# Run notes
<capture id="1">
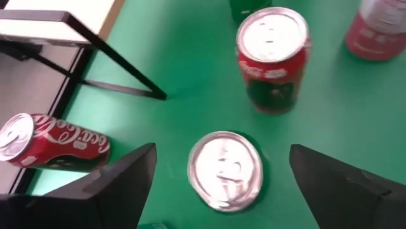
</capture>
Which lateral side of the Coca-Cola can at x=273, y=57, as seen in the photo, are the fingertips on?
left
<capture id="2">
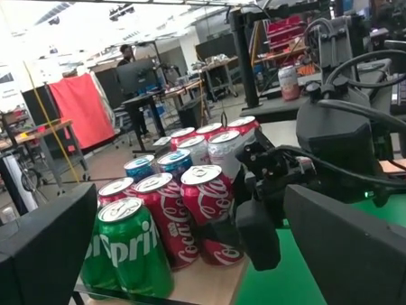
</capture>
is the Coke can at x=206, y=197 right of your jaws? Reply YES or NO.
YES
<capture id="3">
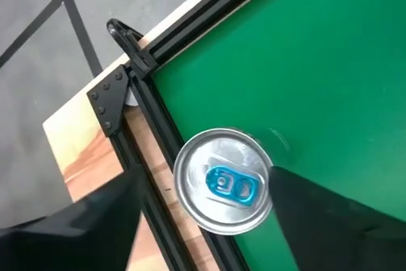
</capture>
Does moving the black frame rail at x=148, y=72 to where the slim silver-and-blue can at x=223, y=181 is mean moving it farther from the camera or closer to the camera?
closer
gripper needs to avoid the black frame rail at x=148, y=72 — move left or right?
right
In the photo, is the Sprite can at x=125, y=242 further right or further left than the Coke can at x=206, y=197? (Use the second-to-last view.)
left
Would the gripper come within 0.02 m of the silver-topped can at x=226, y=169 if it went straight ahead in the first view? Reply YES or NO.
NO
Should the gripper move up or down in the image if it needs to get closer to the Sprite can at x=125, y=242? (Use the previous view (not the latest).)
down
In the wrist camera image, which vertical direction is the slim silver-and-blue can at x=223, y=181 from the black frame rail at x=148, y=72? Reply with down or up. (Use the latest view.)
down
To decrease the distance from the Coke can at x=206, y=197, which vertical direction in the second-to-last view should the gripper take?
down
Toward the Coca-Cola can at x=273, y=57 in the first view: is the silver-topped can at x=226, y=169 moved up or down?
up
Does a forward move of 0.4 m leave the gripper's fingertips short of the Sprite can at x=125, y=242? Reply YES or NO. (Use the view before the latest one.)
NO
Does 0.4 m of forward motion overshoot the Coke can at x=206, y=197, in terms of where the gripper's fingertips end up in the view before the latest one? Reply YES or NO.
YES
